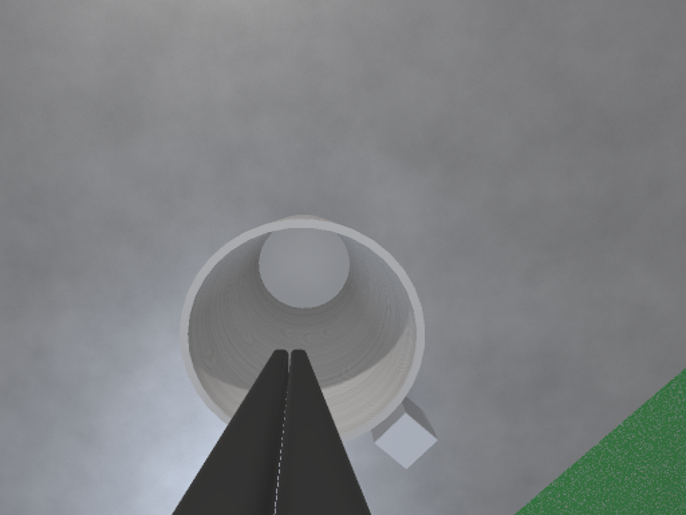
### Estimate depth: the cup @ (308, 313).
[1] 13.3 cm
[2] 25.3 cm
2

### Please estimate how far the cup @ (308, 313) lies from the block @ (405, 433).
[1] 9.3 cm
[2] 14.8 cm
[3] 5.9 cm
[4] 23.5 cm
1

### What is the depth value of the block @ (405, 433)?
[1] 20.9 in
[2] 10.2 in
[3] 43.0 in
2

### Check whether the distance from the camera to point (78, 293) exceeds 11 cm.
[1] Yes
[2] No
1

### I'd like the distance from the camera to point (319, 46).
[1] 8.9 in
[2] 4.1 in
1

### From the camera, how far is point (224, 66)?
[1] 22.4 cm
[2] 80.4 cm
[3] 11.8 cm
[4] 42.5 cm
1

